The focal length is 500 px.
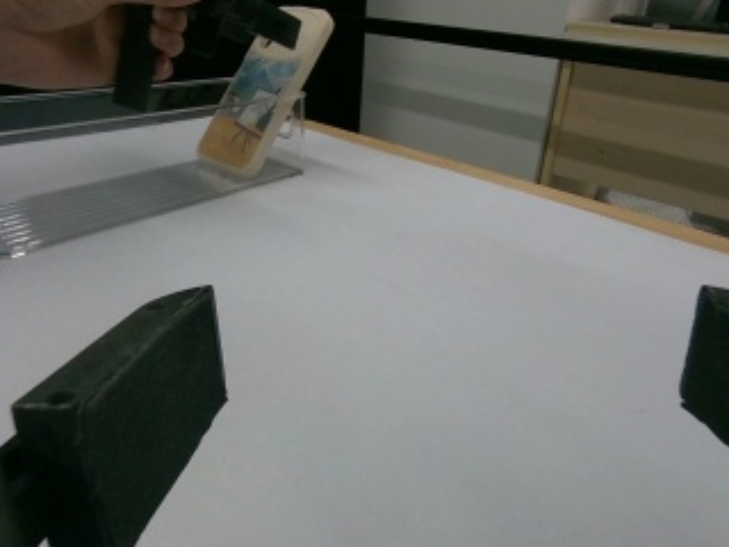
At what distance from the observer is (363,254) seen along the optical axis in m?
0.339

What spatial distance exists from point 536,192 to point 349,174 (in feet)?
0.657

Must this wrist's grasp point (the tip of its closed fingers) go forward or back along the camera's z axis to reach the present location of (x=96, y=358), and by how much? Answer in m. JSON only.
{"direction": "back", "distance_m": 0.042}

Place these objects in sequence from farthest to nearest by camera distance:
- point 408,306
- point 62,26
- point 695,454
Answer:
point 62,26 → point 408,306 → point 695,454

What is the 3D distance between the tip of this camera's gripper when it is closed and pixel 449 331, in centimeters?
15.7

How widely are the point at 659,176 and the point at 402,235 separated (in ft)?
4.038

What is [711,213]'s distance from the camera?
123.7 centimetres

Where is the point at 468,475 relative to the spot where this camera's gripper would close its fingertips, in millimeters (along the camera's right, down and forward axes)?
(21, 70, 73)

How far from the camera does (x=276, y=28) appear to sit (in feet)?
1.243

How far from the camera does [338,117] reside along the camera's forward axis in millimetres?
1663

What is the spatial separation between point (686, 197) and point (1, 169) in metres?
1.453

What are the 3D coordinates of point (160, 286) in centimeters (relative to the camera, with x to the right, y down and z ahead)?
(-11.9, 0.7, 30.1)

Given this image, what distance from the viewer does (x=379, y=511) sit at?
17.2cm

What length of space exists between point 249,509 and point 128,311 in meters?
0.147

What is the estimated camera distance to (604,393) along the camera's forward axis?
8.75 inches

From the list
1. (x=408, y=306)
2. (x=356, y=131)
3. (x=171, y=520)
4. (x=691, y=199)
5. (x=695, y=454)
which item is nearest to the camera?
(x=171, y=520)

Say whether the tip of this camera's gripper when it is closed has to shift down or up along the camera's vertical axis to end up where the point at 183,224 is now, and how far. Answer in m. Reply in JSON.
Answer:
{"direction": "up", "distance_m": 0.042}

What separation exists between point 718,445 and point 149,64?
1.397 feet

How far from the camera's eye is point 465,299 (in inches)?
11.47

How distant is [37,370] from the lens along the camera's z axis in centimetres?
23.7

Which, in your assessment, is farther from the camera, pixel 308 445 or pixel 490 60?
pixel 490 60

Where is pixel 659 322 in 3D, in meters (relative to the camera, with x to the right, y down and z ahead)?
(0.172, 0.029, 0.273)

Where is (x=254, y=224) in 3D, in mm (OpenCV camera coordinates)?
(-81, -36, 376)

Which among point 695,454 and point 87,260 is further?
point 87,260

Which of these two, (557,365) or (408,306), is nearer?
(557,365)

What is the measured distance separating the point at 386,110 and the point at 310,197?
1430mm

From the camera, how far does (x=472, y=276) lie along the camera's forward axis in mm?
315
